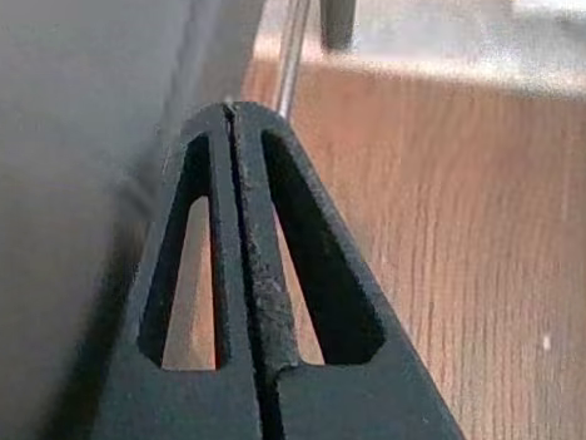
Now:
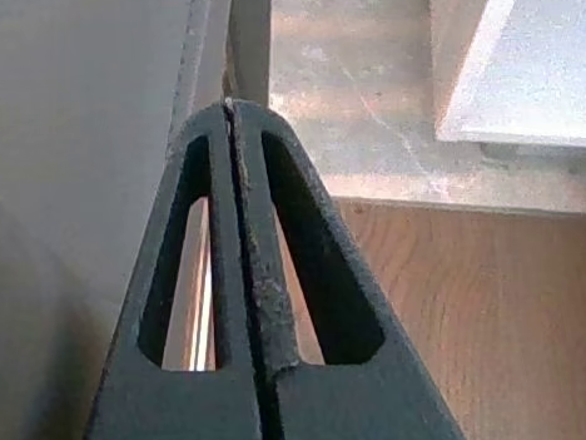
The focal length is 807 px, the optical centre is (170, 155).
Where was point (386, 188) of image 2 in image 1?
[451, 66]
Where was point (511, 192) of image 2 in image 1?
out of view
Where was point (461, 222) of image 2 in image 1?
[532, 104]
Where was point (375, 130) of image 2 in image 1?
[444, 3]
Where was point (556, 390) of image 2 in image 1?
out of view
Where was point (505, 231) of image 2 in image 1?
[580, 116]
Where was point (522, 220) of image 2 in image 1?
out of view
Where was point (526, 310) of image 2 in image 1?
out of view
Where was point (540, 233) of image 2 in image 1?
out of view
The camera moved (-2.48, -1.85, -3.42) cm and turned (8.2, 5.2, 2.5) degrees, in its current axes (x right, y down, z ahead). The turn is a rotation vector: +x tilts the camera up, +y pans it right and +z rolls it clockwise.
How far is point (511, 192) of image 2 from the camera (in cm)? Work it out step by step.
In image 1: out of view, so can't triangulate
Depth by eye ≈ 78.8 cm
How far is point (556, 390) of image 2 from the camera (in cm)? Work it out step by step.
In image 1: out of view, so can't triangulate
Depth by eye ≈ 69.2 cm
